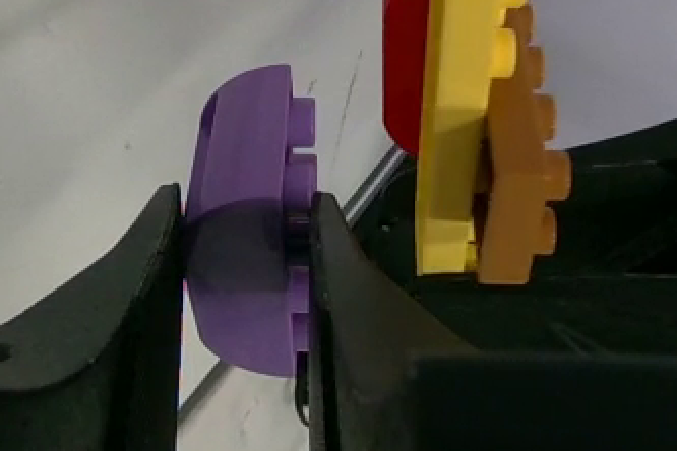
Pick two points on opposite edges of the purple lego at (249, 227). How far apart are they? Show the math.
Actual span ≈ 5.7 cm
Opposite edges: (244, 369), (255, 69)
Span in the image = √((255 − 244)² + (369 − 69)²) = 300 px
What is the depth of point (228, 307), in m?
0.14
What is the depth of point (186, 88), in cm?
32.9
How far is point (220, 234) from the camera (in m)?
0.14
